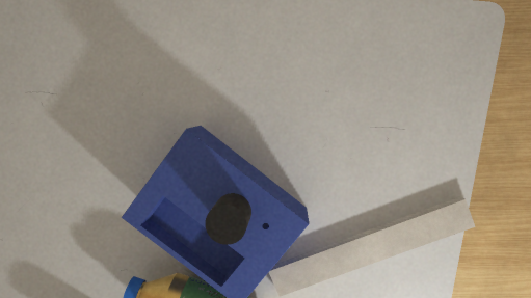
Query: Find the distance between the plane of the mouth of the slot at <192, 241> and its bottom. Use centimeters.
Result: 3
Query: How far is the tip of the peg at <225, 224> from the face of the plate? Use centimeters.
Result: 4
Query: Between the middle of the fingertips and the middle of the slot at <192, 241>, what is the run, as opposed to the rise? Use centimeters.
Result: 8
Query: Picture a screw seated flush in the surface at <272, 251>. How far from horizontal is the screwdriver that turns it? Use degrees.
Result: 90
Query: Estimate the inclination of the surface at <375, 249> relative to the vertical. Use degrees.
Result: 90
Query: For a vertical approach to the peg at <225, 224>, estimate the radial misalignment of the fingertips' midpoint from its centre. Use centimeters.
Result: 4
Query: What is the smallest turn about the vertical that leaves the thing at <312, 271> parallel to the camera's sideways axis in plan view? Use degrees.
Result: 23
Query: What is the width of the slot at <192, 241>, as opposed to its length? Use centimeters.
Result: 4
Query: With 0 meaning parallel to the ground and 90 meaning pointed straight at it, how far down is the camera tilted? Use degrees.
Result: 83
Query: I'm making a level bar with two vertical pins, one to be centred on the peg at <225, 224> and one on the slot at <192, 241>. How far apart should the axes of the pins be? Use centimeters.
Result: 5
